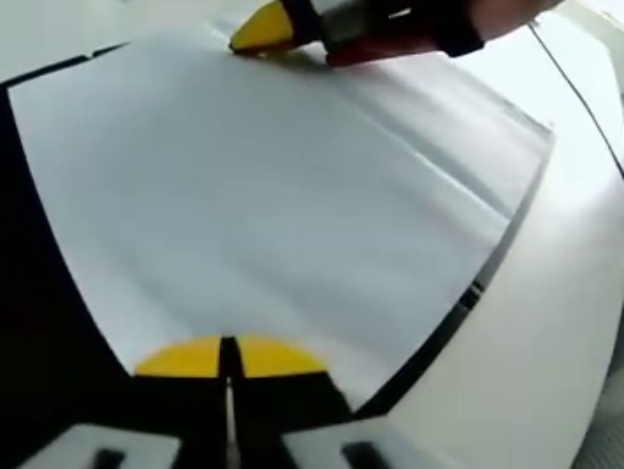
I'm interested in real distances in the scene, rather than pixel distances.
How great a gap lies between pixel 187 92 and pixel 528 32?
31.41 inches

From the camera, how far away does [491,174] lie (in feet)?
0.71

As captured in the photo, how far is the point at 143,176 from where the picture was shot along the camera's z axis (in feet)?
0.55

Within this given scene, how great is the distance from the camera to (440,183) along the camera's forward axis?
200mm

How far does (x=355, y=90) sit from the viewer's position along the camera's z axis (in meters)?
0.24

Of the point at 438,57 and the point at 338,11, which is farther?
the point at 438,57

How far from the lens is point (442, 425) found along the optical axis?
0.12 meters

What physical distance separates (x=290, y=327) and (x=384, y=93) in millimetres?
185

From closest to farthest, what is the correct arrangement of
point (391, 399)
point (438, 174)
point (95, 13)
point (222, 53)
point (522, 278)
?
point (391, 399), point (522, 278), point (438, 174), point (222, 53), point (95, 13)

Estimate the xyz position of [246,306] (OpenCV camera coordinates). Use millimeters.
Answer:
(-24, 28, 138)

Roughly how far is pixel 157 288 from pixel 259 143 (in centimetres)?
10.1

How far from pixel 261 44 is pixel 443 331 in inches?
8.49

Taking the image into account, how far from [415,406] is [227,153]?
15.1 cm

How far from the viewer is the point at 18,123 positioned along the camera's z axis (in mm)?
172

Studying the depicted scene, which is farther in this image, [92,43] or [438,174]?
[92,43]

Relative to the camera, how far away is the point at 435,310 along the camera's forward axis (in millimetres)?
153

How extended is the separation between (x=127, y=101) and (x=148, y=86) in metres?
0.02

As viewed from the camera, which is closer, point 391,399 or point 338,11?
point 391,399

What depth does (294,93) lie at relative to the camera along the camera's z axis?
0.23 meters

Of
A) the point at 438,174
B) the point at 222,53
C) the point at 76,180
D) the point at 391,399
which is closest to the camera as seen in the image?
the point at 391,399

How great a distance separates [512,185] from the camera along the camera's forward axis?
21.5 cm

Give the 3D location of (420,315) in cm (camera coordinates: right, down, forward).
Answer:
(4.7, 3.5, 15.0)

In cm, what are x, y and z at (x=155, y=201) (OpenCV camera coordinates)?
(-7.2, -1.4, 15.9)
